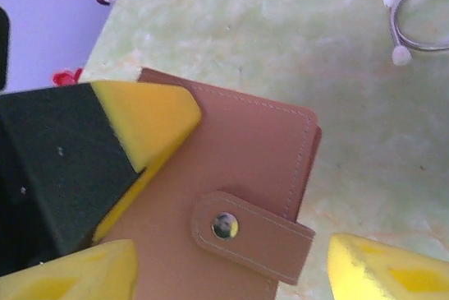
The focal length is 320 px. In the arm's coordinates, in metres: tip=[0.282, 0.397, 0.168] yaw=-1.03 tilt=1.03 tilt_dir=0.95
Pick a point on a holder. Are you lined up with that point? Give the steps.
Holder: pixel (231, 167)
Spot straight below the gripper: (274, 257)
Error right in the image: about -0.010 m
Error up in the image: about 0.033 m
Image right, in the arm's axes = (cos(yaw), sin(yaw)) = (cos(-1.03), sin(-1.03)) = (0.515, -0.857)
Image up, in the arm's axes = (-sin(yaw), cos(yaw)) = (0.857, 0.515)
Move = error right * image right + error up * image up = -0.010 * (0.515, -0.857) + 0.033 * (0.857, 0.515) = (0.023, 0.026) m
Goal = tip + move = (0.282, 0.397) + (0.023, 0.026) = (0.305, 0.423) m
Distance to move = sqrt(0.023^2 + 0.026^2) = 0.035 m
Lined up (within 0.02 m)? 0.035 >= 0.02, so no
